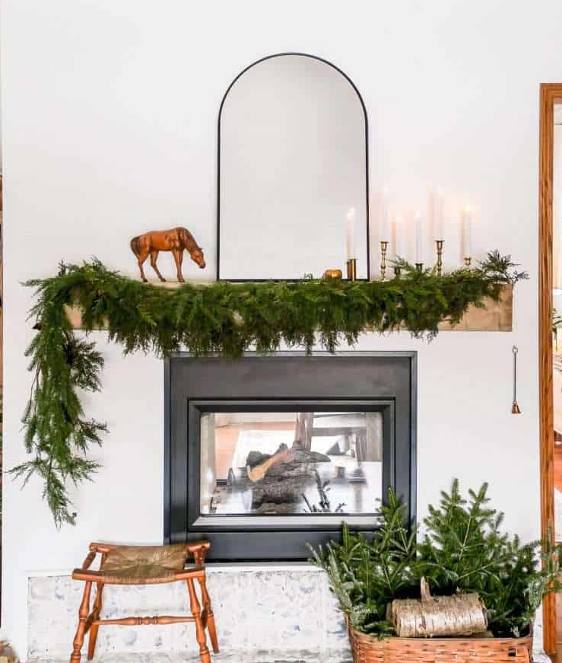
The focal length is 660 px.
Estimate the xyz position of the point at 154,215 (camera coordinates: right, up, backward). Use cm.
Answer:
(-48, 44, -253)

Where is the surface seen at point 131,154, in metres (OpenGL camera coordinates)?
(-0.57, 0.67, -2.52)

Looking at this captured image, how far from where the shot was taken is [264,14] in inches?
98.5

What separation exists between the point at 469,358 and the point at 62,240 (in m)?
1.62

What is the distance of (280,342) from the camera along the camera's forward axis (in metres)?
2.44

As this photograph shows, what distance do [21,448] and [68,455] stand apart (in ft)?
1.15

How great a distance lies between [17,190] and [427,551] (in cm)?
203

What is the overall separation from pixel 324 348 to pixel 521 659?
4.04ft

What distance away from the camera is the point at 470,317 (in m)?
2.35

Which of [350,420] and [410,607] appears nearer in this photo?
[410,607]

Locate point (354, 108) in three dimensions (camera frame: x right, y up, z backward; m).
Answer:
(0.28, 0.85, -2.51)

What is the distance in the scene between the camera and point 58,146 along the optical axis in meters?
2.51

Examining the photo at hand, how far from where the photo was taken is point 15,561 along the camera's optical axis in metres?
2.56

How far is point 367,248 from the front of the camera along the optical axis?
2.53 metres

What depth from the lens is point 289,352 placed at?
253cm

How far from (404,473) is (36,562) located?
145 cm

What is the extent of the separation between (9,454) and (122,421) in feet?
1.47

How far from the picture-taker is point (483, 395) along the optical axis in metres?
2.54

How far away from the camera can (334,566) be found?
2.35 m
